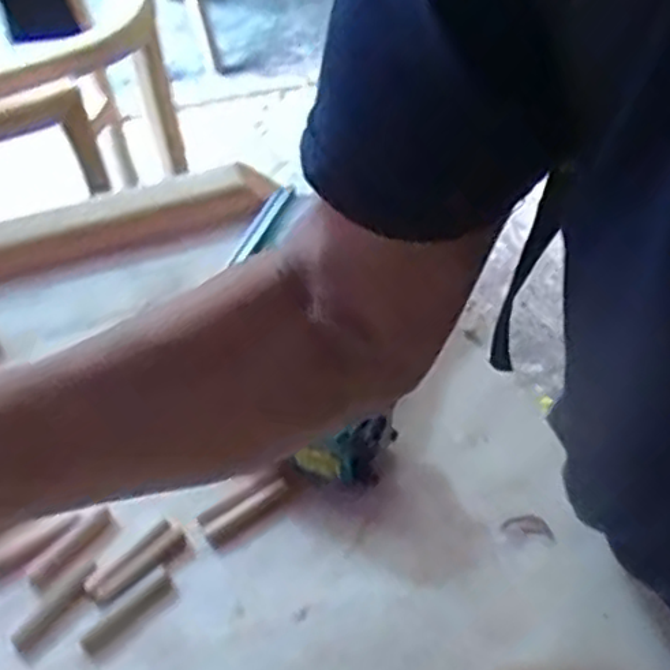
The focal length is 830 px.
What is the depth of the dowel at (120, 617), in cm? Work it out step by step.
Edge pixels: (82, 649), (170, 575)
Actual size ≈ 6.5 cm
Size in the image = √((170 - 82)² + (649 - 575)²) = 115 px
Distance from the camera = focal length × actual size / size in the image = 830 × 6.5 / 115 = 46.9 cm
